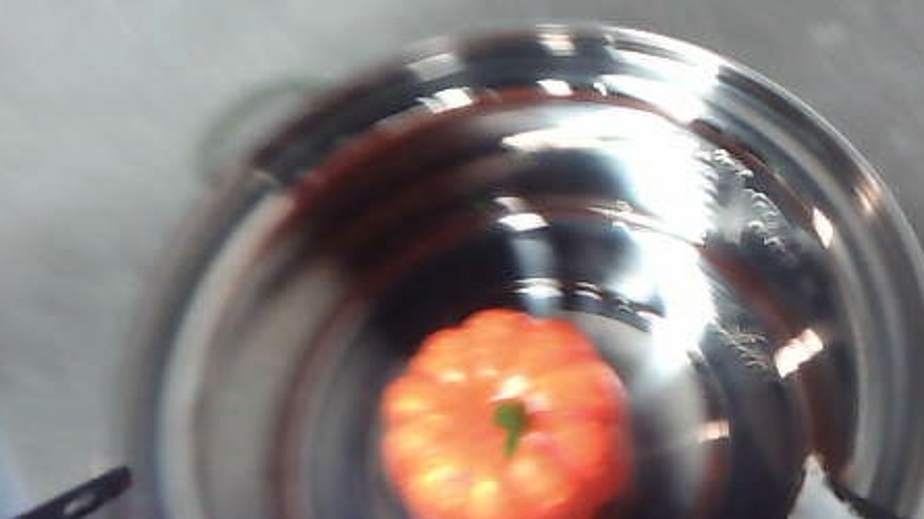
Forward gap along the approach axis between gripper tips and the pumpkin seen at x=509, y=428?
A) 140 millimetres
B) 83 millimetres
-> A
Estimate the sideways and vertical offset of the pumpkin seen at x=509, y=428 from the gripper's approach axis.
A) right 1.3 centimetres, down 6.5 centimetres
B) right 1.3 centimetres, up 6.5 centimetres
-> A
